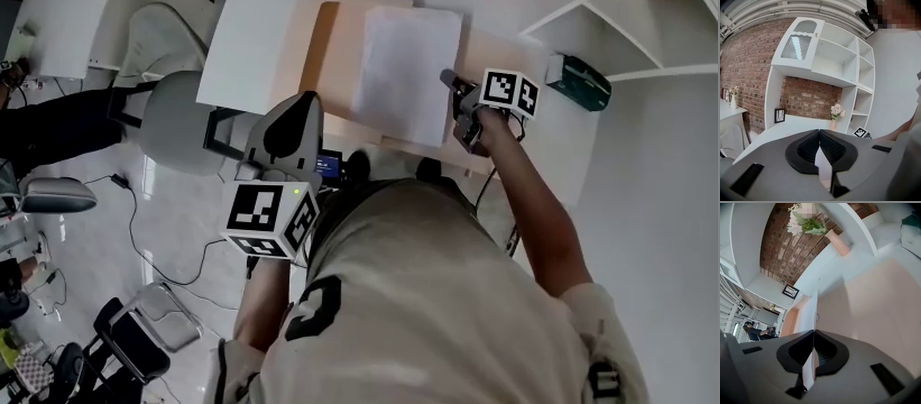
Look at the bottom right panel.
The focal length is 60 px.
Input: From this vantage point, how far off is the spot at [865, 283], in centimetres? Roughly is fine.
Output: 12 cm
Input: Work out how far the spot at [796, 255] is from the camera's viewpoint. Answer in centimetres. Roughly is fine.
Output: 37 cm
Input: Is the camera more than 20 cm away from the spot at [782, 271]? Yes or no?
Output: yes
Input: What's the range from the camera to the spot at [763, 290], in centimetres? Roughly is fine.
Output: 42 cm
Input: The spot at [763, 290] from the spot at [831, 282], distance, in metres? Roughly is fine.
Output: 0.62 m
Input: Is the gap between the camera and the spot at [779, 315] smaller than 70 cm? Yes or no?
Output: no
